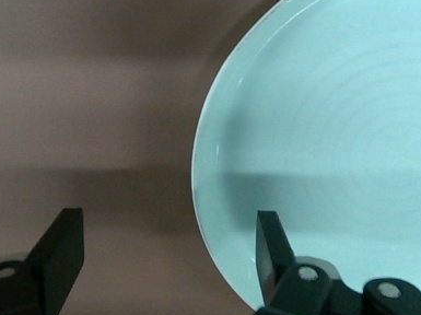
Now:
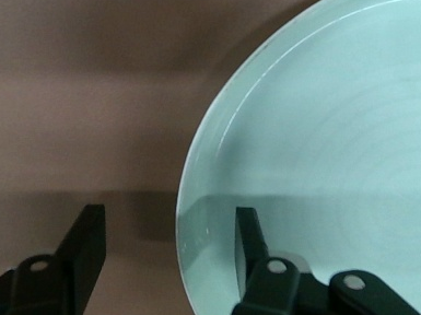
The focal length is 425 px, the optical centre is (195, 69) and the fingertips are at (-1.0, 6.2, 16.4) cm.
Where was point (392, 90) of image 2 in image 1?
[382, 55]
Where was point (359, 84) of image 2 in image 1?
[353, 49]
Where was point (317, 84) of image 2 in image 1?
[312, 53]
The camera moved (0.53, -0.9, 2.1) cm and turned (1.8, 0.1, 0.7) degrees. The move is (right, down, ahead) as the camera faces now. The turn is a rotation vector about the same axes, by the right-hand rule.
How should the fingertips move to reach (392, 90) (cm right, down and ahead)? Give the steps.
Same point in image 1: (382, 55)
Lens distortion: small
Without the rotation = (382, 55) rotated by (-1.8, -0.1, -0.7) degrees = (381, 66)
Disparity in y = 66 - 90 = -24 px
Pixels from centre = 66 - 69 = -3 px
Depth = (focal length · move down - pixels from centre · move ahead) / disparity = (425 · (-0.9) - (-3) · 2.1) / (-24) = (-382.5 - (-6.3)) / (-24) = -376.2 / (-24) = 15.7 cm
Right of the camera = (x - centre x) · depth / focal length = (392 - 195) · 15.7 / 425 = 7.3 cm
Down from the camera = (y - centre y) · depth / focal length = (90 - 69) · 15.7 / 425 = 0.8 cm
Offset = (right, down, depth) - fingertips = (7.3, 0.8, 15.7) - (-1.0, 6.2, 16.4) = (8.3, -5.4, -0.7) cm
Between the fingers? no
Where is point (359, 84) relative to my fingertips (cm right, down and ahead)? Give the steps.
Same point in image 1: (353, 49)
Lens distortion: small
Without the rotation = (353, 49) rotated by (-1.8, -0.1, -0.7) degrees = (352, 60)
Disparity in y = 60 - 84 = -24 px
Pixels from centre = 60 - 69 = -9 px
Depth = (focal length · move down - pixels from centre · move ahead) / disparity = (425 · (-0.9) - (-9) · 2.1) / (-24) = (-382.5 - (-18.9)) / (-24) = -363.6 / (-24) = 15.2 cm
Right of the camera = (x - centre x) · depth / focal length = (359 - 195) · 15.2 / 425 = 5.9 cm
Down from the camera = (y - centre y) · depth / focal length = (84 - 69) · 15.2 / 425 = 0.5 cm
Offset = (right, down, depth) - fingertips = (5.9, 0.5, 15.2) - (-1.0, 6.2, 16.4) = (6.9, -5.7, -1.2) cm
Between the fingers? no
